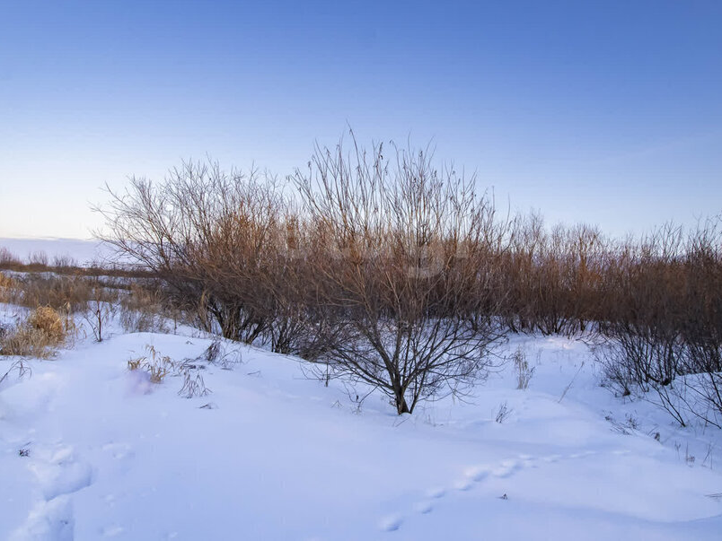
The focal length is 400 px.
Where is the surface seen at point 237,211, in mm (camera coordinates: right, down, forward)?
(-3135, -1514, 10317)

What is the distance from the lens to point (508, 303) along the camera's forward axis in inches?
498

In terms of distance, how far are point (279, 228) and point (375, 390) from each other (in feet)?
17.7

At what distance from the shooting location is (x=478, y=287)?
15.4 feet

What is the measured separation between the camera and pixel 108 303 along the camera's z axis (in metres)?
11.6

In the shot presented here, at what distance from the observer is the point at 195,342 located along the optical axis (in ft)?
21.7

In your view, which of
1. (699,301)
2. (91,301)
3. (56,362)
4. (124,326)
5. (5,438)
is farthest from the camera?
(91,301)

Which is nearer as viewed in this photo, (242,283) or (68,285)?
(242,283)

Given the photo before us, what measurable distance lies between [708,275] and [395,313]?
6.33m

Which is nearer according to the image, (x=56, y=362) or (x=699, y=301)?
(x=56, y=362)

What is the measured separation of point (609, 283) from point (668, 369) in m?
6.45

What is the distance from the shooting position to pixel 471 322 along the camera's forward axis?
5101 millimetres

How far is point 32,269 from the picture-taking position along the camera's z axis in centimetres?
2486

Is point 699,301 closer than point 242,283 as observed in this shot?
Yes

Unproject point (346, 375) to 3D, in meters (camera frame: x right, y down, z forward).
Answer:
(-0.21, 1.51, 5.78)

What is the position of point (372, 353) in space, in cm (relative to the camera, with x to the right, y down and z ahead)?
(15, 104, 502)

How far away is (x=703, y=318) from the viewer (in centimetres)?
672

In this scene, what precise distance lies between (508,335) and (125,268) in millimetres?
12449

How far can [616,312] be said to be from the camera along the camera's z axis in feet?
30.9

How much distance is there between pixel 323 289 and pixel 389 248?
1249mm

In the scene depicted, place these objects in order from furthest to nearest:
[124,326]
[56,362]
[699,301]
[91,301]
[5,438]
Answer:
1. [91,301]
2. [124,326]
3. [699,301]
4. [56,362]
5. [5,438]

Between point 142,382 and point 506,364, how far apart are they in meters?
7.54

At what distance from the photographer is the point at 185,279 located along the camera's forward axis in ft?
35.9
